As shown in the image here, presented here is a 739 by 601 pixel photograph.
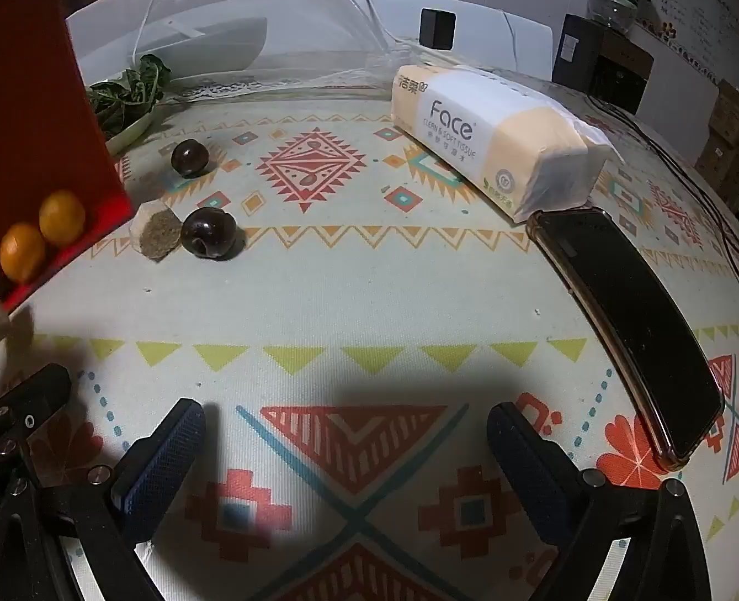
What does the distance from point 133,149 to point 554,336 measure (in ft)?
1.164

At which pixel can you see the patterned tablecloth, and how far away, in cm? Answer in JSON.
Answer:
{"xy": [351, 311], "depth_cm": 14.2}

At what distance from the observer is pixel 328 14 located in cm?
25.2

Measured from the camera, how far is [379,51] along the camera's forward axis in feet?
0.851

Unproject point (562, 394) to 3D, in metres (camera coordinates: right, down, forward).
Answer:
(0.082, 0.039, 0.123)

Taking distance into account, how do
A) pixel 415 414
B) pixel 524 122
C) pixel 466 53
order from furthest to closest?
pixel 466 53 > pixel 524 122 > pixel 415 414

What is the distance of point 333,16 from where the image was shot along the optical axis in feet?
0.829

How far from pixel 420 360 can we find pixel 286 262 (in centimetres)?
7.7

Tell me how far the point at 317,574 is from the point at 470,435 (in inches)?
2.82

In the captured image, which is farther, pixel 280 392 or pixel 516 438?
pixel 280 392

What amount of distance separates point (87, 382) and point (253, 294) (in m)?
0.090

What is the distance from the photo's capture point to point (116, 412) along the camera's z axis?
104 millimetres

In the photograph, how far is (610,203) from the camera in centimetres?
22.1

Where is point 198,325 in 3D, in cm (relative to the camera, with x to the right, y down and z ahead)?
(-7.3, 1.1, 13.2)

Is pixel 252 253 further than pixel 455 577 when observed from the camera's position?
Yes

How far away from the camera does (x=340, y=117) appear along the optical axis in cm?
26.2

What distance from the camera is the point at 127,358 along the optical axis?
0.390 ft

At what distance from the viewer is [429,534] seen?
0.090m
